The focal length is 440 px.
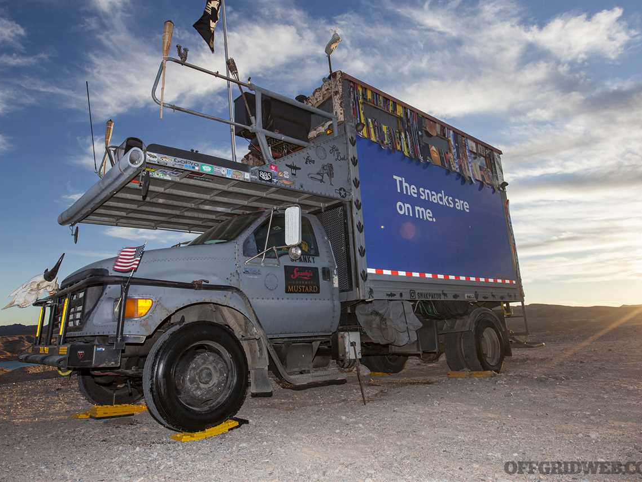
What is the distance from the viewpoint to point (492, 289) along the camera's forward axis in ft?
27.6

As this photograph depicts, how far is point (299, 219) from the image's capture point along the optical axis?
4586mm

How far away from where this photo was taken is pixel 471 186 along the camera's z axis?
8465mm

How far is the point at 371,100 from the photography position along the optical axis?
678 centimetres

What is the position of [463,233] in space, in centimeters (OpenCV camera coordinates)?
(255, -13, 795)

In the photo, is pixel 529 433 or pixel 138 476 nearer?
pixel 138 476

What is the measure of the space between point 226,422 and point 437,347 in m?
4.48

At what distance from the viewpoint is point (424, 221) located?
280 inches

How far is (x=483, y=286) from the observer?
8140 millimetres

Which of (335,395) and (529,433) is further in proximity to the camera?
(335,395)

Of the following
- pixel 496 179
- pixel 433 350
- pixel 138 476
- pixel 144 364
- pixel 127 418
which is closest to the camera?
pixel 138 476

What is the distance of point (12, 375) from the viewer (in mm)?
12390

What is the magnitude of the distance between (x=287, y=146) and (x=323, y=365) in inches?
126

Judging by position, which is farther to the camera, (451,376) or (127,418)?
(451,376)

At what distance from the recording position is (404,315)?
6.53m

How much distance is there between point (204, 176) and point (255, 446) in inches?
106

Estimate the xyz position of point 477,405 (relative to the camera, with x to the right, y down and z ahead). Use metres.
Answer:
(1.84, 1.93, 5.21)

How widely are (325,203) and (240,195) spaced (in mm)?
1226

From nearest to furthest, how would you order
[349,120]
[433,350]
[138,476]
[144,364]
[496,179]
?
[138,476] → [144,364] → [349,120] → [433,350] → [496,179]

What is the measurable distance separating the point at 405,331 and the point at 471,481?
147 inches

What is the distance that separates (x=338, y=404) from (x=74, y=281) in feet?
11.3

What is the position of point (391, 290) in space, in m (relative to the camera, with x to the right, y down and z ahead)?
(0.99, 0.69, 6.20)

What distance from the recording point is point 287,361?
17.3ft
